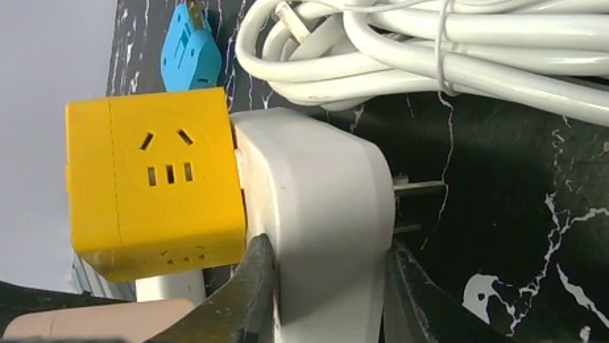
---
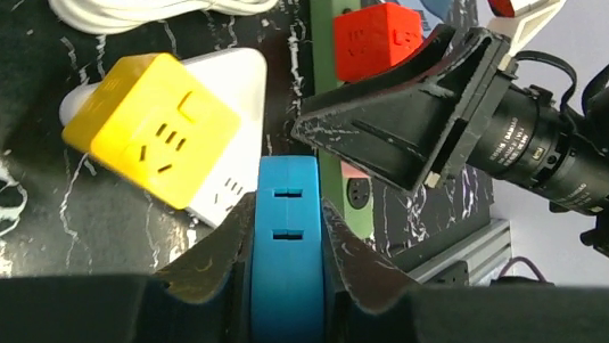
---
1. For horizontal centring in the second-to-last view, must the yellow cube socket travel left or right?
right
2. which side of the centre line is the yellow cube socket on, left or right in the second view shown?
left
